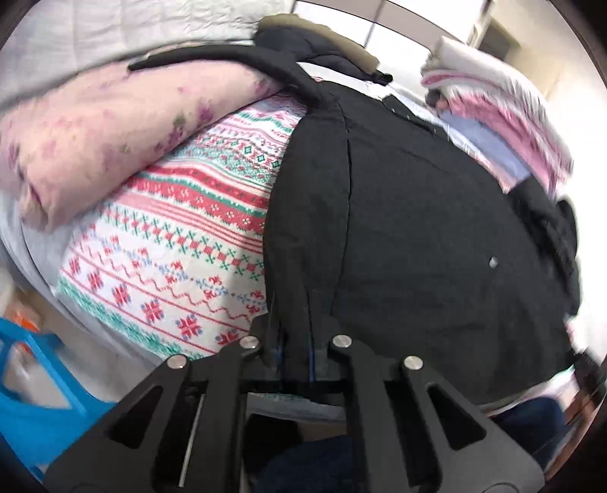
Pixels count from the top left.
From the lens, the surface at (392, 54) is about 1.36 meters away.
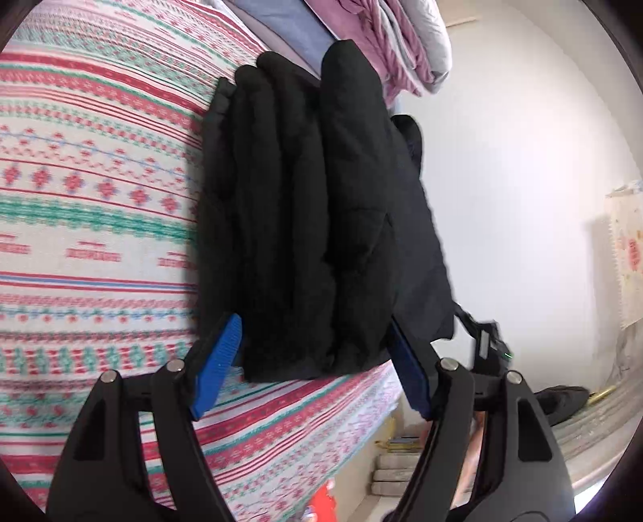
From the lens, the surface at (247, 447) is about 0.16 meters away.
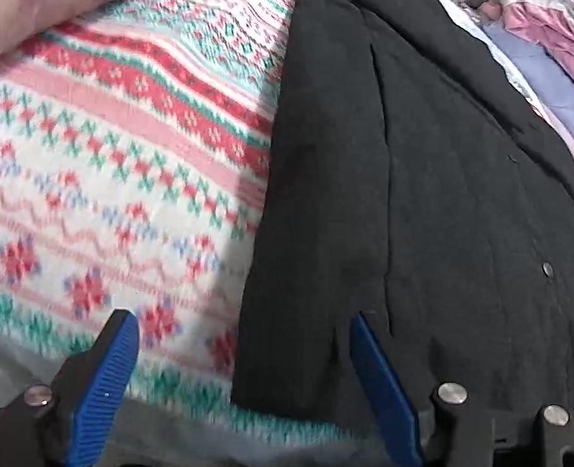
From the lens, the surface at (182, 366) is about 0.13 meters away.
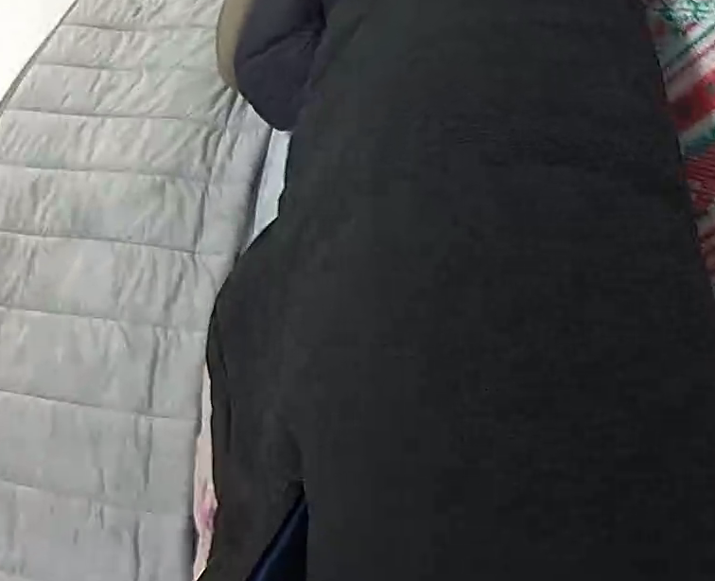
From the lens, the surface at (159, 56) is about 1.22 meters away.
